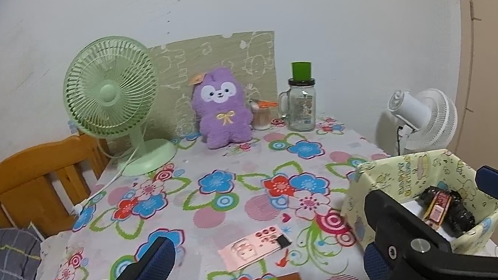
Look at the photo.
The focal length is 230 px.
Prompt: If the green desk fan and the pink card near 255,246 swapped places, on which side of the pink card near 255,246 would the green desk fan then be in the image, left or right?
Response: right

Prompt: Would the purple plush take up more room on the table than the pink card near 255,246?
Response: yes

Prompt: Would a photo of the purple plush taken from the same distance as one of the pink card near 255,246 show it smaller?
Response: no

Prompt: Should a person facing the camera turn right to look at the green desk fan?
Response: yes

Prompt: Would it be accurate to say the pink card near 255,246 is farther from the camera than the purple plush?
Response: no

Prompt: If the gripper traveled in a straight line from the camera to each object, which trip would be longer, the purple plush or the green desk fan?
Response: the purple plush

